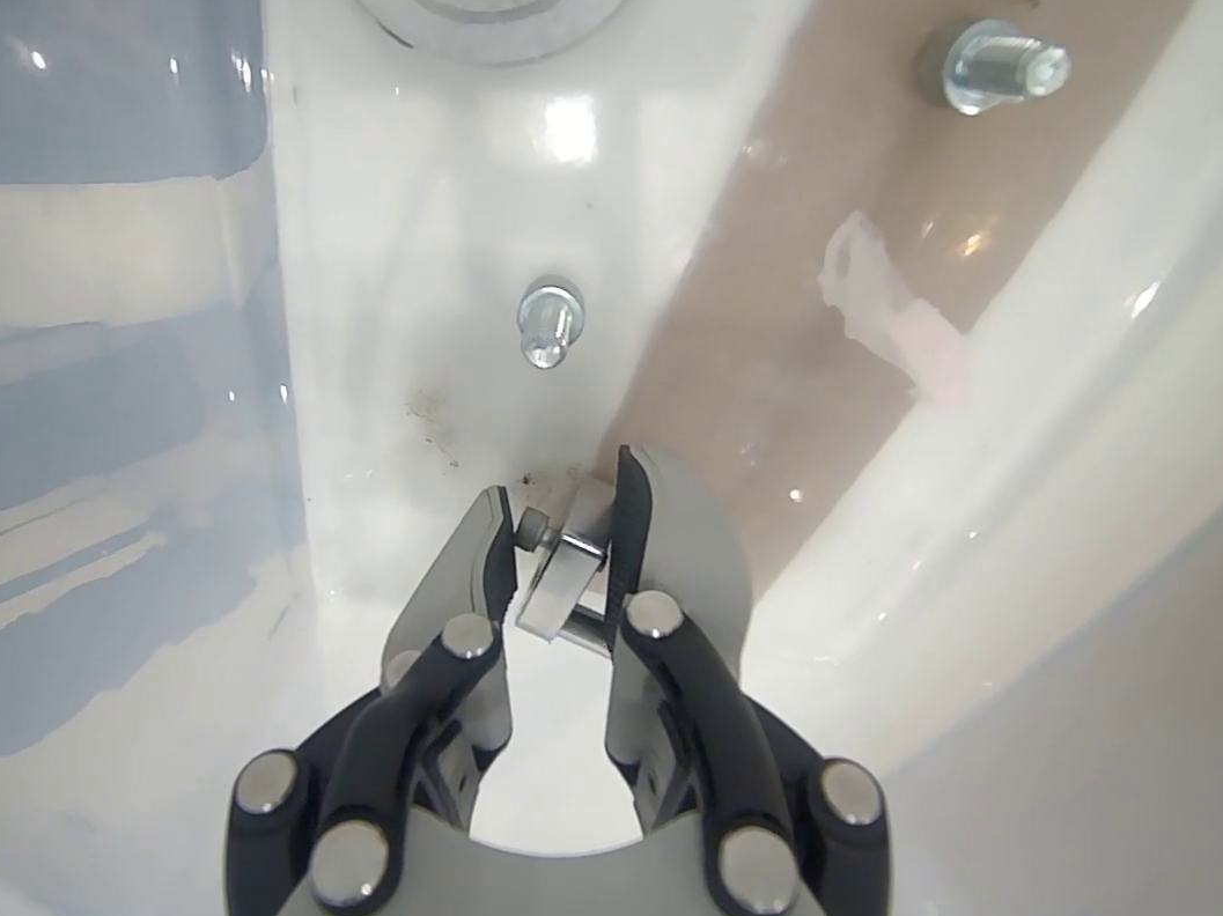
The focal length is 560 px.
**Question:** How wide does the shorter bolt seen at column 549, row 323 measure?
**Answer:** 13 mm.

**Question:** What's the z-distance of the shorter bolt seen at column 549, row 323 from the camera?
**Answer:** 110 mm.

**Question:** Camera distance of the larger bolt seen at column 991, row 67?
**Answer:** 75 mm.

